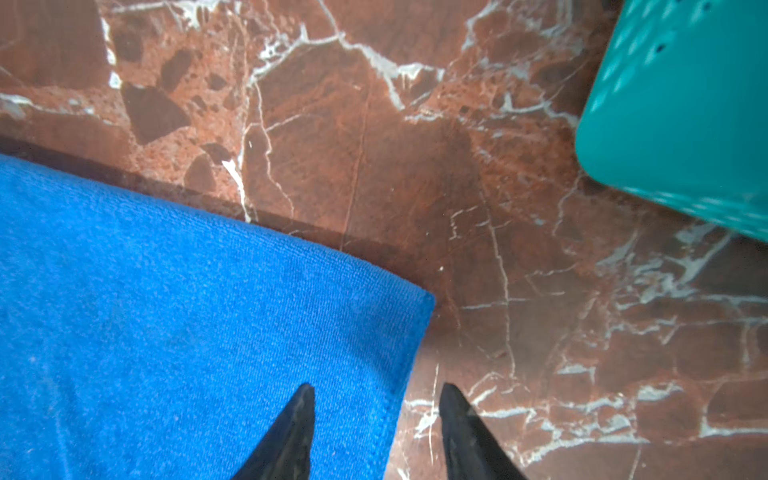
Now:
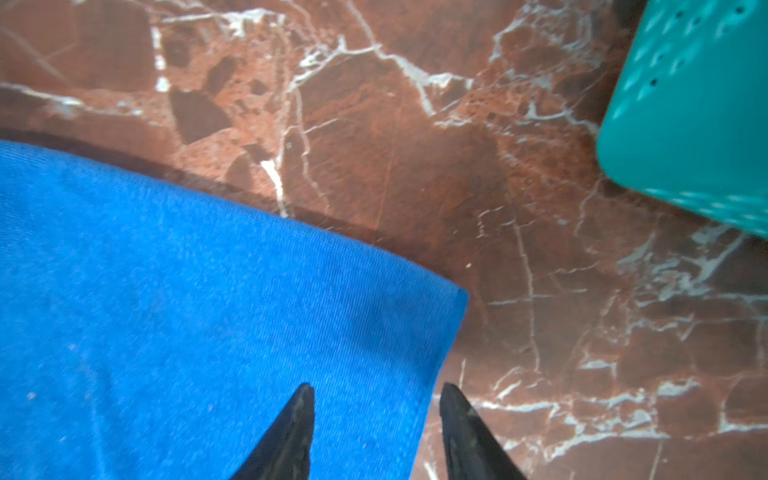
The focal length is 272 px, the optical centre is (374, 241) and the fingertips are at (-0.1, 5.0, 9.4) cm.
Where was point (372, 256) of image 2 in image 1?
[334, 261]
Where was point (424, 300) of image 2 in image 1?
[388, 306]
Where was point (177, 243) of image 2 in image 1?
[135, 251]
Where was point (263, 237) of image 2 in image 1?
[221, 244]
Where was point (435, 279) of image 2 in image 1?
[399, 284]
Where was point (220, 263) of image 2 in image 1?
[179, 271]
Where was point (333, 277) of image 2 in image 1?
[295, 283]
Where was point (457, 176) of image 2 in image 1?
[429, 174]
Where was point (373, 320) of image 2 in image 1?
[338, 327]
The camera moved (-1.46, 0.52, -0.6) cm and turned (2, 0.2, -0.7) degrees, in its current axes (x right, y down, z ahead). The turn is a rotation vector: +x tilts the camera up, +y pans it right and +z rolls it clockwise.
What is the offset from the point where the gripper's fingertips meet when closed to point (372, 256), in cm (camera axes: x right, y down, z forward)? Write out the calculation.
Same point in image 1: (334, 261)
Lens distortion: small
With the camera's turn undone = (334, 261) rotated by (-2, -0.2, 0.7) degrees = (333, 270)
Disparity in x = 333 - 372 = -39 px
Pixels from centre = 333 - 374 = -41 px
Depth = (focal length · move right - pixels from centre · move ahead) / disparity = (272 · (-1.46) - (-41) · (-0.6)) / (-39) = (-397.12 - 24.6) / (-39) = -421.72 / (-39) = 10.8 cm
Right of the camera = (x - centre x) · depth / focal length = (372 - 374) · 10.8 / 272 = -0.1 cm
Down from the camera = (y - centre y) · depth / focal length = (256 - 241) · 10.8 / 272 = 0.6 cm
From the fingertips = (right, down, depth) - fingertips = (-0.1, 0.6, 10.8) - (-0.1, 5.0, 9.4) = (0.0, -4.4, 1.4) cm
Between the fingers? no
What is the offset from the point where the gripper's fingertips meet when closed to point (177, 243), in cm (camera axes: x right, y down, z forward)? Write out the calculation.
Same point in image 1: (135, 251)
Lens distortion: small
With the camera's turn undone = (135, 251) rotated by (-2, -0.2, 0.7) degrees = (133, 258)
Disparity in x = 133 - 177 = -44 px
Pixels from centre = 133 - 374 = -241 px
Depth = (focal length · move right - pixels from centre · move ahead) / disparity = (272 · (-1.46) - (-241) · (-0.6)) / (-44) = (-397.12 - 144.6) / (-44) = -541.72 / (-44) = 12.3 cm
Right of the camera = (x - centre x) · depth / focal length = (177 - 374) · 12.3 / 272 = -8.9 cm
Down from the camera = (y - centre y) · depth / focal length = (243 - 241) · 12.3 / 272 = 0.1 cm
From the fingertips = (right, down, depth) - fingertips = (-8.9, 0.1, 12.3) - (-0.1, 5.0, 9.4) = (-8.8, -4.9, 2.9) cm
Between the fingers? no
